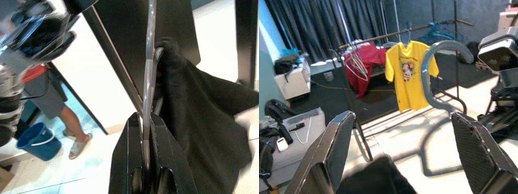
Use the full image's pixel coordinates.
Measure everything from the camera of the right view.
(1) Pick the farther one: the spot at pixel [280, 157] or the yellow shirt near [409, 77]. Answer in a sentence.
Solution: Ranking the spot at pixel [280, 157] and the yellow shirt near [409, 77] by depth, the farther comes out as the yellow shirt near [409, 77].
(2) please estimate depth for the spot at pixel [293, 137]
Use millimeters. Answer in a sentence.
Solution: The distance between the lens and the spot at pixel [293, 137] is 1049 mm.
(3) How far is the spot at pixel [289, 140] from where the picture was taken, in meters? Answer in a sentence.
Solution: Measured from the camera, the spot at pixel [289, 140] is 1.010 m away.
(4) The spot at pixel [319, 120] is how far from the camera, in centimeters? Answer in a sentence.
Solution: Along the camera's viewing axis, the spot at pixel [319, 120] is 119.4 cm out.
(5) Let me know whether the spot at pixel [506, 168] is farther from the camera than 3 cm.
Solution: Yes.
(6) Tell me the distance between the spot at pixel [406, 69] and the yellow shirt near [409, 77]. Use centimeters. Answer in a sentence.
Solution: Measured point to point, the spot at pixel [406, 69] and the yellow shirt near [409, 77] are 6.8 cm apart.
